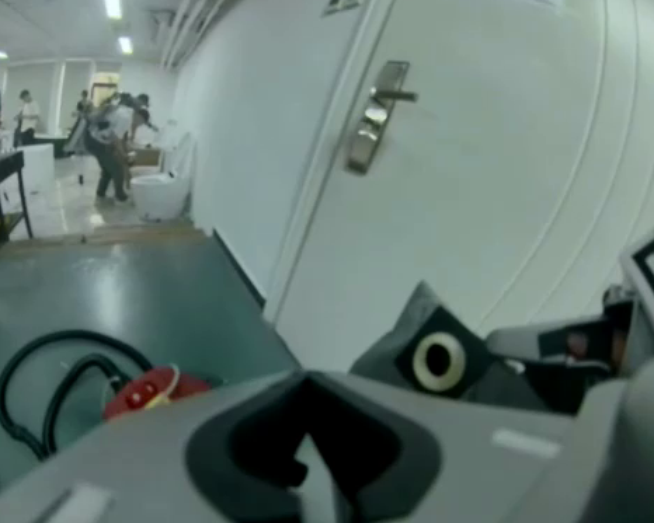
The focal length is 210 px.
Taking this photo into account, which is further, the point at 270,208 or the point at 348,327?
the point at 270,208

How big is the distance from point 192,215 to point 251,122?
1454 millimetres

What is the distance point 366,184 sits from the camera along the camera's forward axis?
0.570 m

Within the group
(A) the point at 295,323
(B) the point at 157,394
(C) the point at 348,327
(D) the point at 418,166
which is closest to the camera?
(B) the point at 157,394

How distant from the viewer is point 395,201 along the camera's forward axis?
1.707ft

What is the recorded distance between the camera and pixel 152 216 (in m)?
1.857

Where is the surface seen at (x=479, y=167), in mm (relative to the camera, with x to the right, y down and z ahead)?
(322, -198, 380)

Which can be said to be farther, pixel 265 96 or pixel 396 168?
pixel 265 96

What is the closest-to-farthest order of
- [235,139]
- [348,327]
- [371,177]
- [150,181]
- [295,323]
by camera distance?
[371,177] → [348,327] → [295,323] → [235,139] → [150,181]

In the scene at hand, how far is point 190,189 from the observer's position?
2026 mm

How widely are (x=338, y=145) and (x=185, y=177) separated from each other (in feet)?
7.015

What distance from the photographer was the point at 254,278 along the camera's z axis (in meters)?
1.100

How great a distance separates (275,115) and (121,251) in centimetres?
122.8

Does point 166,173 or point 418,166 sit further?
point 166,173

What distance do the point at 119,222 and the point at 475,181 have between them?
8.840ft

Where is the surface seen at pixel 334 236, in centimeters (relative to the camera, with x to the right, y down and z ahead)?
(2.5, -8.0, 66.6)

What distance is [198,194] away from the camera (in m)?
1.795

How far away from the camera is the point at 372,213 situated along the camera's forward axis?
56.8 centimetres

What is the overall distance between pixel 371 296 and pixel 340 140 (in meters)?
0.480

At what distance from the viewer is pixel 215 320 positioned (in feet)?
2.915

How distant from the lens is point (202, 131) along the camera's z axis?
165.2 cm

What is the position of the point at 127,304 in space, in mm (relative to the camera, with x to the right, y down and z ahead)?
(-931, 200, 727)

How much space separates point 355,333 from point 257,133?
3.440 feet
